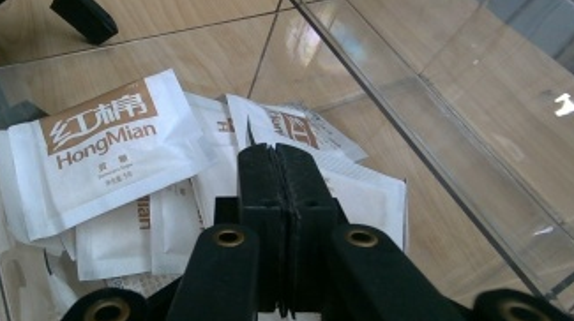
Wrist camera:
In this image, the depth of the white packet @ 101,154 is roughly 13.7 cm.
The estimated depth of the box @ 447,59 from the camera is 30.9 cm.
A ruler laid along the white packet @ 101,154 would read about 6.7 cm.
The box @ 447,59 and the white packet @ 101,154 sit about 28.8 cm from each other.
